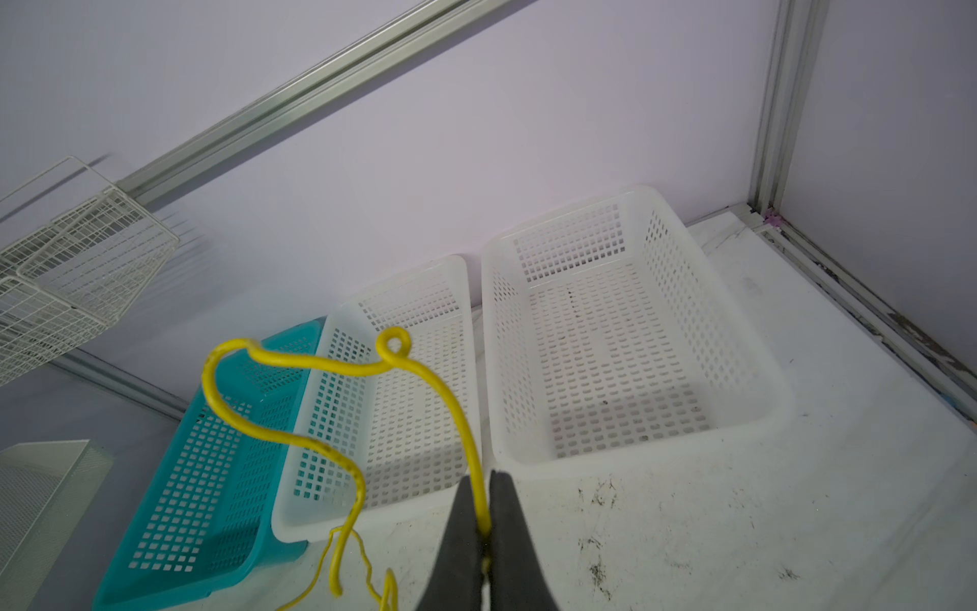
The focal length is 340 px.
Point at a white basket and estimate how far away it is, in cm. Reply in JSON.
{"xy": [632, 370], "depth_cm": 43.7}
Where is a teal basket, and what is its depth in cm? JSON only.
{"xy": [198, 539], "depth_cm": 52.1}
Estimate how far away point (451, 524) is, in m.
0.074
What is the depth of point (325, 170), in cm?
45.4
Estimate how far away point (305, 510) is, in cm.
41.5
